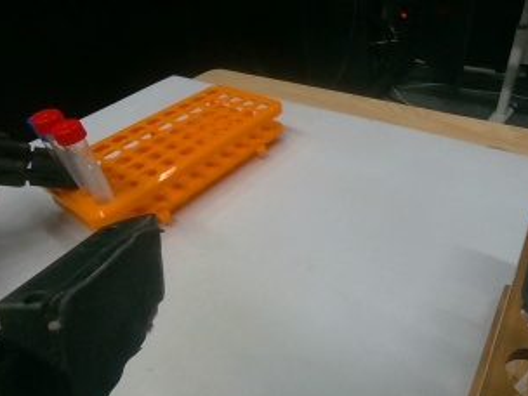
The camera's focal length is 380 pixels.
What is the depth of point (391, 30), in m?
1.882
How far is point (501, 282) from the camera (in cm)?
27.8
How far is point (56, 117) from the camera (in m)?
0.276
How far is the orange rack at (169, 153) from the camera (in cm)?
38.5
